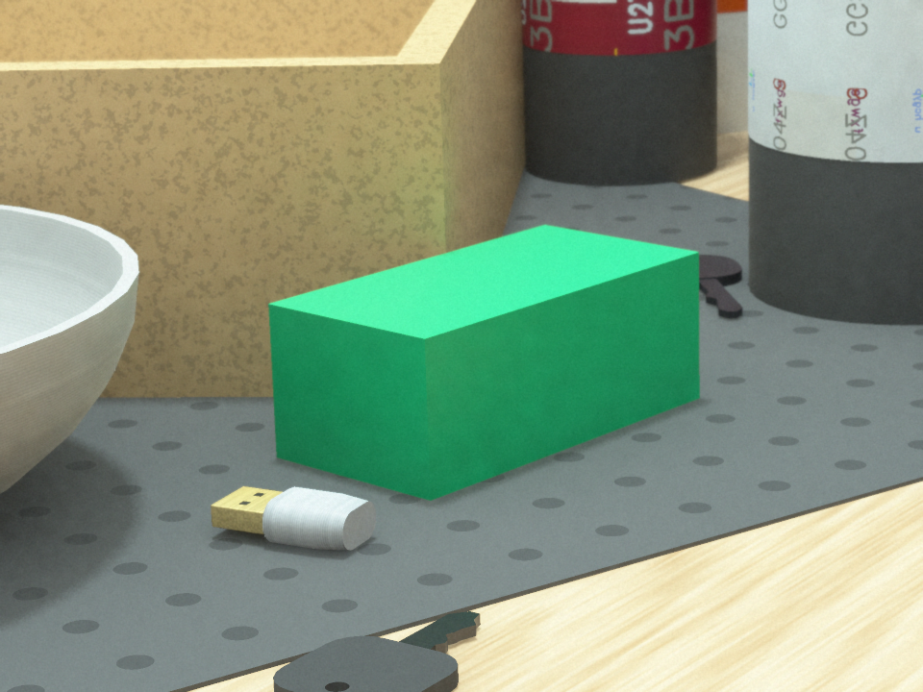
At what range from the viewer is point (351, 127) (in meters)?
0.564

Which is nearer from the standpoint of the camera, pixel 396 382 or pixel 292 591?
pixel 292 591

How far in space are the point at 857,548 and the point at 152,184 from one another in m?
0.184

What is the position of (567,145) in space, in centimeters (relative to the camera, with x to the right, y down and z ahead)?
(3.2, -6.1, 78.5)

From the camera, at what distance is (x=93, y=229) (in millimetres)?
538

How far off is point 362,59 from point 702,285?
0.429 feet

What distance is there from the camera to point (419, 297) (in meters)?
0.533

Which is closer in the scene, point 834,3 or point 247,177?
point 247,177

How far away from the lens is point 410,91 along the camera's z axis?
0.561 m

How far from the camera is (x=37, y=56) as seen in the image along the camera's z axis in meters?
0.966

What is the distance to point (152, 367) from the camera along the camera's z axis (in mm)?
584

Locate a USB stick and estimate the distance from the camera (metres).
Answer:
[298,517], 0.484 metres

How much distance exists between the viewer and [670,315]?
0.559 metres

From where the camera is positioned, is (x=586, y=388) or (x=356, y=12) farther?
(x=356, y=12)

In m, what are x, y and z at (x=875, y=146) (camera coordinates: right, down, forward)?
(0.098, -0.047, 0.613)

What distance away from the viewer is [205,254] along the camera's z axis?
575 millimetres

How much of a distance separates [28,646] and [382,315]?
0.111 metres

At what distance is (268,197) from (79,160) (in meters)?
0.043
